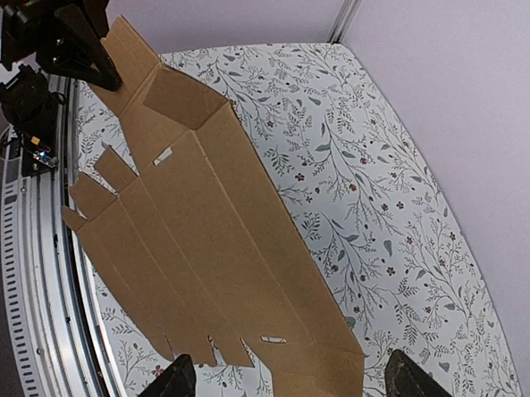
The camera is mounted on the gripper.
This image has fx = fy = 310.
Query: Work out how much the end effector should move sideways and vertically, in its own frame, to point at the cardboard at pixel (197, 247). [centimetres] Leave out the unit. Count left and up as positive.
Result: +7.1, -3.6
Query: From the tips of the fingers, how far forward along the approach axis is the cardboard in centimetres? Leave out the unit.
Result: 13.8
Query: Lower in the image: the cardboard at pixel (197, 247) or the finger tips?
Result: the finger tips
